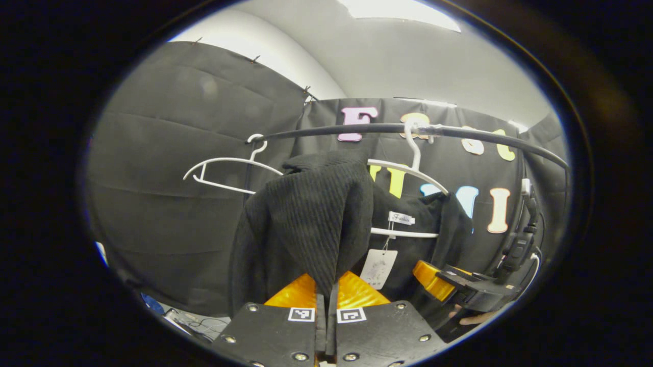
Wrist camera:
Q1. Quick one: the paper tag located at (378, 268) or point (246, 108), which is farther out from the camera?
1. point (246, 108) 2. the paper tag located at (378, 268)
A1. 1.

Q2. Quick one: the black ribbed knit garment located at (311, 224) or the dark bar located at (388, 128), which is farther out from the camera?
1. the black ribbed knit garment 2. the dark bar
A2. 2.

Q3. Quick one: point (337, 105) or point (208, 264), which is farther out from the camera?
1. point (208, 264) 2. point (337, 105)
A3. 2.

Q4. Quick one: point (265, 242) or point (289, 87), which is farther out from the camera?
1. point (289, 87) 2. point (265, 242)
A4. 1.

Q5. Quick one: point (316, 289) or point (380, 99), which is farther out from the camera?
1. point (316, 289) 2. point (380, 99)
A5. 2.

Q6. How far apart, point to point, are point (316, 289) and the dark bar located at (388, 128)?
1. 17.3 cm 2. 27.1 cm
A6. 2.

Q7. dist the black ribbed knit garment located at (311, 224) to the paper tag located at (378, 268)?
1. 9.3 cm 2. 40.9 cm 3. 4.4 cm 4. 19.5 cm
A7. 4.

